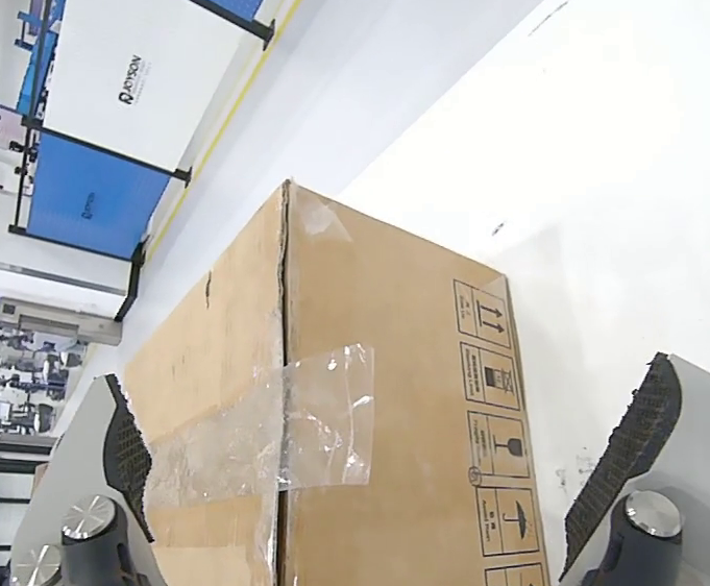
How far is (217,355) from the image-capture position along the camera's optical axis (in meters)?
0.269

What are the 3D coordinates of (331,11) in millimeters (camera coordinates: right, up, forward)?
(-131, 1269, 2371)

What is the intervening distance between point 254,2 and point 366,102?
1.486 m

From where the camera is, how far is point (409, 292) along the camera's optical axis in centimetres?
25.3

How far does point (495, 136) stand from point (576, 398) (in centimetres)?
20.2

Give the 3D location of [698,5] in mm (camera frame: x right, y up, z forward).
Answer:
(180, 153, 260)

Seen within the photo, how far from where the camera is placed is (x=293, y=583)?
0.172 m

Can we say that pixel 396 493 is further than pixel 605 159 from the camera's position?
No

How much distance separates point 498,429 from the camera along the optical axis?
25.9 centimetres

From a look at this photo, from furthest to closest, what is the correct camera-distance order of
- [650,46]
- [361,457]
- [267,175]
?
[267,175] > [650,46] > [361,457]

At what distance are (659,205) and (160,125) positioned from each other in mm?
3797

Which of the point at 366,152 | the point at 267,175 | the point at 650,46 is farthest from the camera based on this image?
the point at 267,175

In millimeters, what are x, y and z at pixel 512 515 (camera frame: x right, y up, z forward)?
(77, -114, 242)

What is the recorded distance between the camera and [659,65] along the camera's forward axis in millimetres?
271

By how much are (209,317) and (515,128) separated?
9.49 inches

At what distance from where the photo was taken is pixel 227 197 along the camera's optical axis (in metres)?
2.977

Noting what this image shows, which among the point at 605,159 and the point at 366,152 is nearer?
the point at 605,159

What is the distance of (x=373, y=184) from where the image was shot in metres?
0.496

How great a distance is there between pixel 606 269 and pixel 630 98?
0.101 meters

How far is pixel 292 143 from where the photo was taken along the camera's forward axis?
237.4 cm

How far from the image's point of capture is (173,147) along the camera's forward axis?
3.738m

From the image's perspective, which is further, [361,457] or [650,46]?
[650,46]

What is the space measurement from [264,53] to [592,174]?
3.163m
